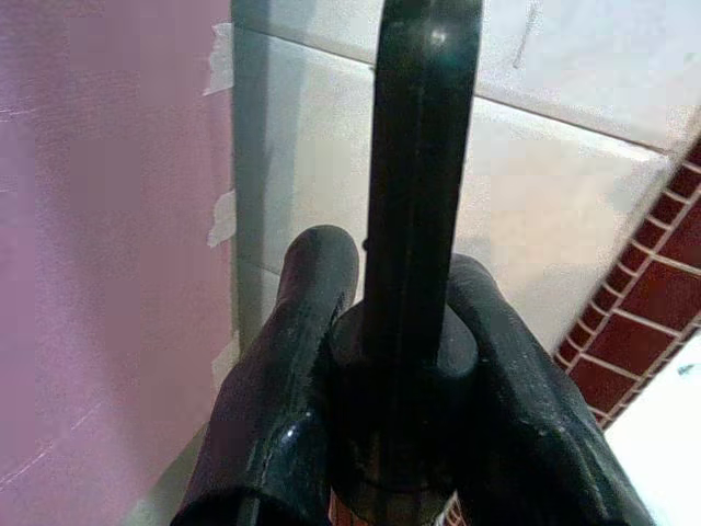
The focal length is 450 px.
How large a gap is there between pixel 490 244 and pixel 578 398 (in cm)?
27.0

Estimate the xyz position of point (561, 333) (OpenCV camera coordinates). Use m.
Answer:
(0.157, 0.054, 0.339)

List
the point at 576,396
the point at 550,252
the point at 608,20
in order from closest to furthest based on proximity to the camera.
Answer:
1. the point at 576,396
2. the point at 608,20
3. the point at 550,252

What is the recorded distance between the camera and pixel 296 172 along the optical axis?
0.370 metres

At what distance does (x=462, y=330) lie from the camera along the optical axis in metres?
0.065

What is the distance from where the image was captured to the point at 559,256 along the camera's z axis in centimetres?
30.4

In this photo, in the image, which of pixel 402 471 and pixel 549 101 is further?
pixel 549 101

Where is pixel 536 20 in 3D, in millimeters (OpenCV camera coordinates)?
(99, -132, 243)

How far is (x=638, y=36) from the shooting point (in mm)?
226

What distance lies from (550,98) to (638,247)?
0.111 m

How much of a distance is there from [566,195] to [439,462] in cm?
25.8

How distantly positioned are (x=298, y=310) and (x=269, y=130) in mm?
318

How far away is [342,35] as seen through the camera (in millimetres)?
299

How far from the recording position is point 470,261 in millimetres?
99

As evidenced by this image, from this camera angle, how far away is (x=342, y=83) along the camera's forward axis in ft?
1.035

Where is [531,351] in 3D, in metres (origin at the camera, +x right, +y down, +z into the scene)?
(0.026, 0.013, 0.065)

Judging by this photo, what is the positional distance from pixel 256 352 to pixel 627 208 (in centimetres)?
28.1

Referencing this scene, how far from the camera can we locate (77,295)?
0.771ft

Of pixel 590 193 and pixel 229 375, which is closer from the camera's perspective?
pixel 229 375

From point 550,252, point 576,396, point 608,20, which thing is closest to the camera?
point 576,396

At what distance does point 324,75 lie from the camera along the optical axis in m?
0.318

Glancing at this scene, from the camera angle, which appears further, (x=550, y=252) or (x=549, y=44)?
(x=550, y=252)

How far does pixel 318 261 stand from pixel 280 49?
0.287m
